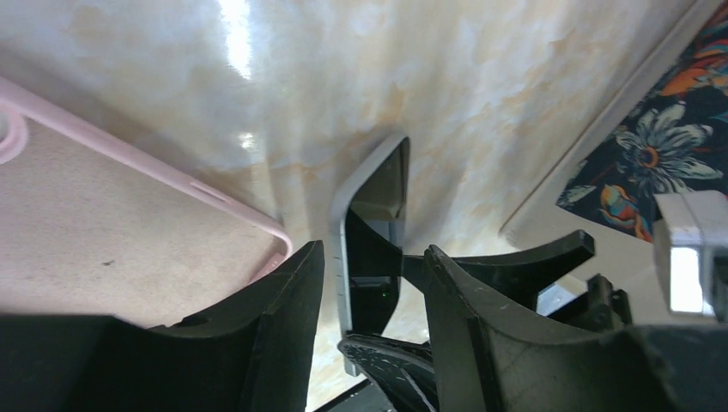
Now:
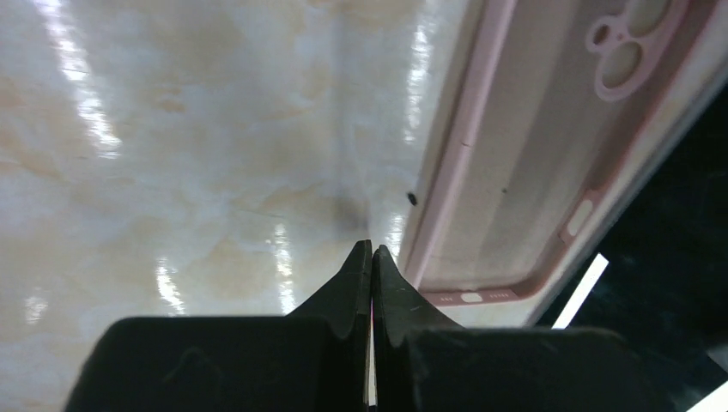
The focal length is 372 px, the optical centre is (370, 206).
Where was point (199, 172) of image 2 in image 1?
out of view
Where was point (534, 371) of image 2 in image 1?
on the gripper
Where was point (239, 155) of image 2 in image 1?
out of view
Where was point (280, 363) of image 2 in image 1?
on the gripper
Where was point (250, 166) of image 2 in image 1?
out of view
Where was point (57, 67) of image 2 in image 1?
out of view
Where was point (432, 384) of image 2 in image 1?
on the gripper
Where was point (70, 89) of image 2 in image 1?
out of view
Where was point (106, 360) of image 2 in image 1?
on the gripper
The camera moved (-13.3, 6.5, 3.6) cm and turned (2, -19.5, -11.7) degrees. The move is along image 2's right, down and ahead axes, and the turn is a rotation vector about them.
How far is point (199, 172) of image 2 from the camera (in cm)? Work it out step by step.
Match in image 1: out of view, so can't triangulate
Depth ~ 12.3 cm
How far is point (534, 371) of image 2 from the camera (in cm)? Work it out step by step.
Match in image 1: it moves with the camera, so can't triangulate
Depth ~ 3.0 cm
